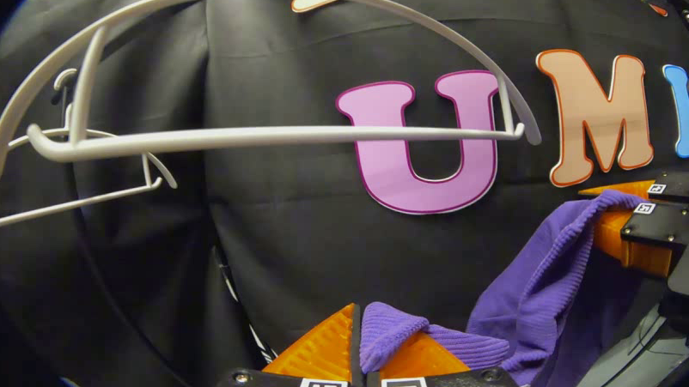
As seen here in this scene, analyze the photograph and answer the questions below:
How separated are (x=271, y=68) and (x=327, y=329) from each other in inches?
22.93

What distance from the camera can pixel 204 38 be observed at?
20.84 inches

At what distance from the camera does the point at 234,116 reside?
550 millimetres

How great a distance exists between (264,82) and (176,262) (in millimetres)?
459

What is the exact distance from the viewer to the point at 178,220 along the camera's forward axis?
1.573 ft

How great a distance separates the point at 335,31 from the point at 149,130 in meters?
0.439

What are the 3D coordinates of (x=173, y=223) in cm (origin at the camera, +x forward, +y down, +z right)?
(46.7, 7.1, -34.0)

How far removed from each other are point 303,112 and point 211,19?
0.435 m

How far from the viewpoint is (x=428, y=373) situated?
0.238 ft

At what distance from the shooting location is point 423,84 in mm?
462

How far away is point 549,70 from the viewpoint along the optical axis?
35.9 centimetres

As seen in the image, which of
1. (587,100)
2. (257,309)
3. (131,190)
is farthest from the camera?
(257,309)

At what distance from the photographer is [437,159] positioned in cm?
47.7

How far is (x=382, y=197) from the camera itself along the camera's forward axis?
498mm

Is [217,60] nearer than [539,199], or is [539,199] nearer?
[539,199]

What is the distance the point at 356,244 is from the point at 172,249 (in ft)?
1.199

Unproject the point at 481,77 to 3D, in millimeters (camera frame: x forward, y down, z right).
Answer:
(412, -238, 246)

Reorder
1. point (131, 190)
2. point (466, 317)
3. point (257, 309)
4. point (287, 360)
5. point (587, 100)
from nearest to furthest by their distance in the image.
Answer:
point (287, 360) < point (131, 190) < point (587, 100) < point (466, 317) < point (257, 309)

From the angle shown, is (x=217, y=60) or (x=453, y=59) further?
(x=217, y=60)

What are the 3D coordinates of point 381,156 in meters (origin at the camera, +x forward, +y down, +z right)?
(0.496, -0.077, 0.067)

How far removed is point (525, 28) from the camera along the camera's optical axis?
0.358m

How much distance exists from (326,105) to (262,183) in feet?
0.713
